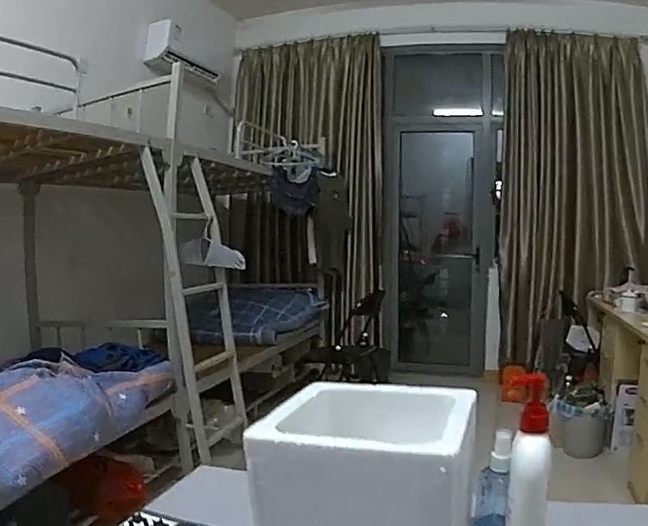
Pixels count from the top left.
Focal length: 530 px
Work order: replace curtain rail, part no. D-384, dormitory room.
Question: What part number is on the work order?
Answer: Part no. D-384

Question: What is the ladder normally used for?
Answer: It is used for climbing up to the top bunk.

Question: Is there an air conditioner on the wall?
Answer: Yes, an air conditioner is mounted high on the wall.

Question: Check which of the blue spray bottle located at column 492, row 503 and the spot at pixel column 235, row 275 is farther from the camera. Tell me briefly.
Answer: Probably the spot at pixel column 235, row 275.

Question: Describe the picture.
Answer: A dorm-style room with metal bunk beds, long curtains and a glass door, with a white box and two bottles in the foreground.

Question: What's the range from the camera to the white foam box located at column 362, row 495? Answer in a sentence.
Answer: It's 1.3 feet away.

